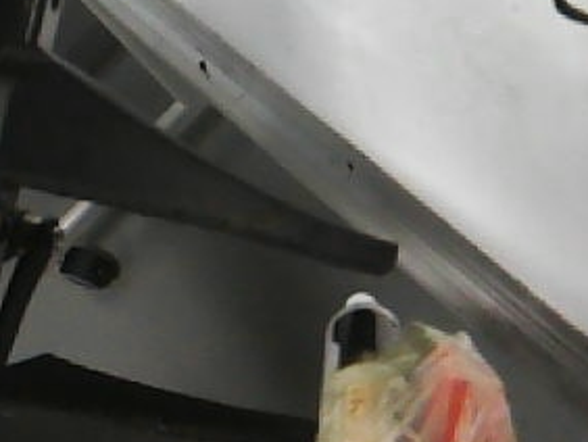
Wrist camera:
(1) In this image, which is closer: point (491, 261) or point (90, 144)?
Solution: point (90, 144)
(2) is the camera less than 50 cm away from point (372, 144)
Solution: yes
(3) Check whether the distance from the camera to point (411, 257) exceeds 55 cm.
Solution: no
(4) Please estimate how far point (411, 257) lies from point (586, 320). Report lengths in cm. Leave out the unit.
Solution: 5.3
